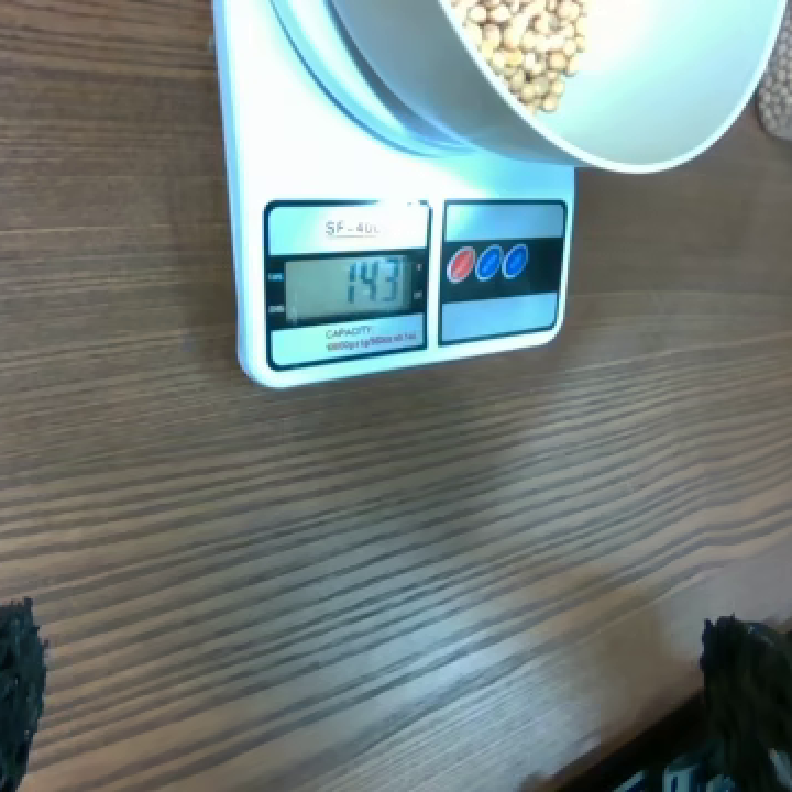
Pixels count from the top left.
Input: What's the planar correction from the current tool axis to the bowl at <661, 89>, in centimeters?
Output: 9.3 cm right and 6.1 cm up.
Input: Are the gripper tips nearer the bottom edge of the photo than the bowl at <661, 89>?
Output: Yes.
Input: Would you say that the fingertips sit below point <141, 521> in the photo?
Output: Yes.
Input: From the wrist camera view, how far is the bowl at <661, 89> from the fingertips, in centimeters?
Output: 22.4 cm.
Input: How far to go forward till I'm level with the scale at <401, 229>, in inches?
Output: 7.3 in.
